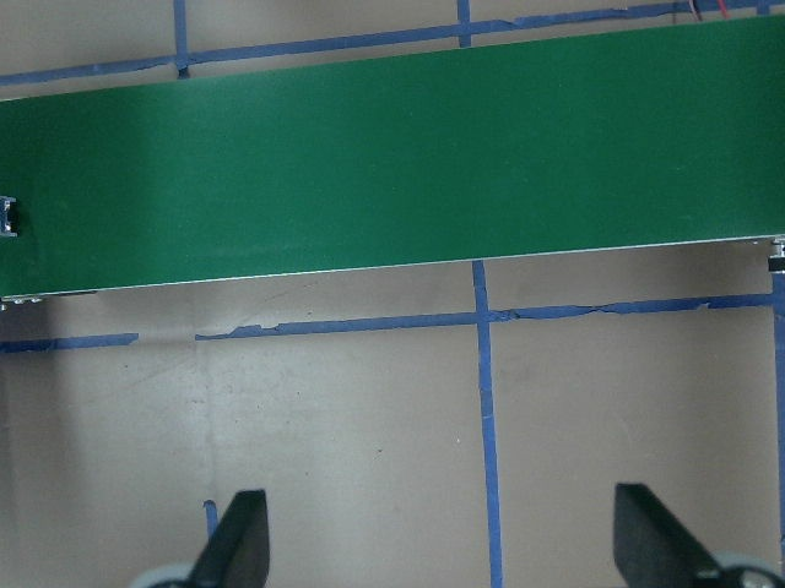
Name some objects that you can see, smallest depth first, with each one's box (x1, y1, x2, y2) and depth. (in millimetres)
1. green rectangular board: [0, 17, 785, 296], 392 mm
2. blue tape: [173, 0, 189, 80], 489 mm
3. blue tape: [202, 500, 218, 538], 503 mm
4. blue tape: [0, 333, 139, 354], 512 mm

